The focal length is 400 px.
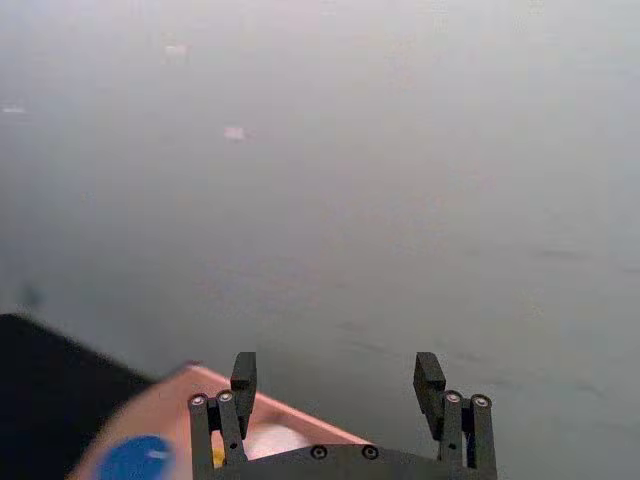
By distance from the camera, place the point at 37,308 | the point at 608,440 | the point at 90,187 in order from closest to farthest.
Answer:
the point at 608,440, the point at 90,187, the point at 37,308

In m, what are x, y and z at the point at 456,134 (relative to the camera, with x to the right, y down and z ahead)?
(0.110, -0.084, 0.311)

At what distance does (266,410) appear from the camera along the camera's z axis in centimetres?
35.0

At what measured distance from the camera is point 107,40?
0.479m

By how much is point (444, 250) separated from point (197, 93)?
1.010ft

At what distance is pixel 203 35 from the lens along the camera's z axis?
0.407m

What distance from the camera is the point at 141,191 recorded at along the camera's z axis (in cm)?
51.3

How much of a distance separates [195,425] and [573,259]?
0.944ft

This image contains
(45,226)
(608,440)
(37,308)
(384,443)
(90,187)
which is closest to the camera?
(608,440)

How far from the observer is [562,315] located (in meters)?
0.304

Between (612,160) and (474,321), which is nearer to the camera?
(612,160)

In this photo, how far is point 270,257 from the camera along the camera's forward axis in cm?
43.2

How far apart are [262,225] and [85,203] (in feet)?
1.064

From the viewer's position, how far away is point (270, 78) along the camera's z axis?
38.1 centimetres

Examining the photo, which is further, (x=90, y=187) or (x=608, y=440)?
(x=90, y=187)

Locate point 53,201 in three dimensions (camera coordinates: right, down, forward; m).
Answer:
(-0.419, -0.062, 0.621)

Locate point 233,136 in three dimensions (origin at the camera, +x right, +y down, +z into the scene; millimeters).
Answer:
(-89, -111, 419)

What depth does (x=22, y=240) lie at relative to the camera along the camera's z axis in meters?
0.699

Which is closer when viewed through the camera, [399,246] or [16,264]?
[399,246]

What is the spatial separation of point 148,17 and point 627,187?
0.486m

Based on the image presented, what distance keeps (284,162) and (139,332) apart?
371mm

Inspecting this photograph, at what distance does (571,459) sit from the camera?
1.065ft

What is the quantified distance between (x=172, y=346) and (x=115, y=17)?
0.426 meters
